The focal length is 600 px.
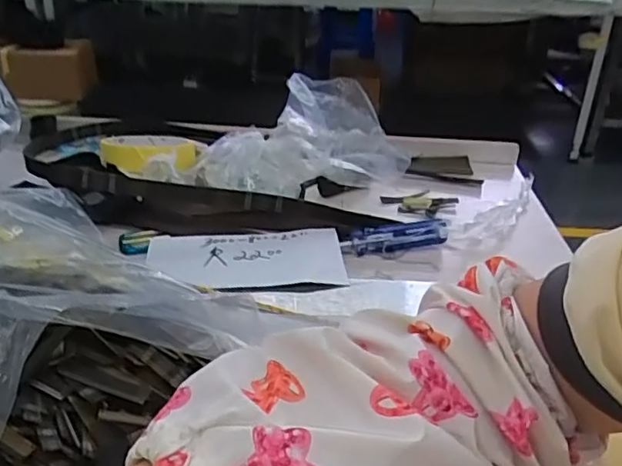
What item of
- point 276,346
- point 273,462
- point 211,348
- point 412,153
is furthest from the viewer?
point 412,153

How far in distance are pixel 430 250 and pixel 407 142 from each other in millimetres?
205

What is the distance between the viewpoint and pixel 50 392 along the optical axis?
32.5cm

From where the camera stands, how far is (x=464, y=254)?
1.779 ft

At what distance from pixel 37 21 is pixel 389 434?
103.66 inches

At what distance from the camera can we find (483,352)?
27.8 centimetres

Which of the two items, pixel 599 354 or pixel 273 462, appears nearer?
pixel 273 462

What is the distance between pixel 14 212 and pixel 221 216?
16.6cm

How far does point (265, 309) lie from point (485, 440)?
0.201 metres

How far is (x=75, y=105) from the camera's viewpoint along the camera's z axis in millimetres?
2455

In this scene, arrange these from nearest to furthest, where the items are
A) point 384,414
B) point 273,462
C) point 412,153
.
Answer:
point 273,462 → point 384,414 → point 412,153

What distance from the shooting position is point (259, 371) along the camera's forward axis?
10.60 inches

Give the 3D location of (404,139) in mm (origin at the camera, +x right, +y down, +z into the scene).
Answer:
(108, -108, 694)

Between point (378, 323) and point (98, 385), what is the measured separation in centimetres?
15.8

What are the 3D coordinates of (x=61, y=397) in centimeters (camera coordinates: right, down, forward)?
(-13.5, 8.9, 32.4)

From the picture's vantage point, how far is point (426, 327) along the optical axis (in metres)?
0.286

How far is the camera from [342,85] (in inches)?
24.11

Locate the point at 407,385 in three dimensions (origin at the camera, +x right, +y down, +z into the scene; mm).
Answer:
(40, 64, 250)

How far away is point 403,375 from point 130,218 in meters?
0.350

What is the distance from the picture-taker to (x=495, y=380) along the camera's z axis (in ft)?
0.889

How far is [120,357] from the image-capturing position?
1.136ft

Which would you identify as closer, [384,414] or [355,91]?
[384,414]

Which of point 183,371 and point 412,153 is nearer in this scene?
point 183,371
